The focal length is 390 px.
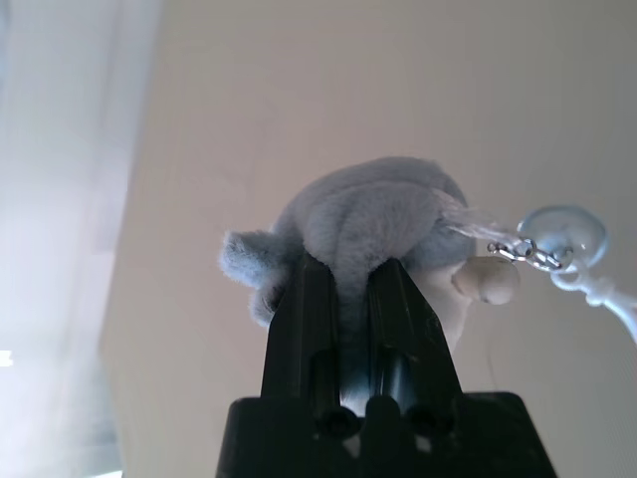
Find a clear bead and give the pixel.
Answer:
(564, 235)

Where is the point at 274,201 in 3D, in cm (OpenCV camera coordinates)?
(-4.1, -3.5, 35.9)

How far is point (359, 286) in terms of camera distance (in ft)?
0.360

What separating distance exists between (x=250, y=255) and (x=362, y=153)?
0.172m

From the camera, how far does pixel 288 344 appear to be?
0.281ft

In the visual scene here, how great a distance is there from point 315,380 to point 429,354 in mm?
24

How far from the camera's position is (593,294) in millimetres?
151

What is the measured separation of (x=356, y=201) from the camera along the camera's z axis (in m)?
0.120

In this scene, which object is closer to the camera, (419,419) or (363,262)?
(419,419)

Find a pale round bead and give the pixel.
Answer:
(487, 280)

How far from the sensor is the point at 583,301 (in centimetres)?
15.3

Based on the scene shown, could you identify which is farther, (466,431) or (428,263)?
(428,263)

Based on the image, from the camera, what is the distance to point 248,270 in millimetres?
122

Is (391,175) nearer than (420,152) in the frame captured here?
Yes

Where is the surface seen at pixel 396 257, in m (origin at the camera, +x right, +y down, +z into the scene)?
(0.023, 0.005, 0.117)

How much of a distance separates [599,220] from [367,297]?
0.110m

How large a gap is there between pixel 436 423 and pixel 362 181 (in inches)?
3.12

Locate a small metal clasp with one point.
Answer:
(525,252)

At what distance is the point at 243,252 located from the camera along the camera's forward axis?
12.0 cm

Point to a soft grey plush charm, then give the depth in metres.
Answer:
(383, 214), 0.118 metres

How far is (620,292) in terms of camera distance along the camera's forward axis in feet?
0.473
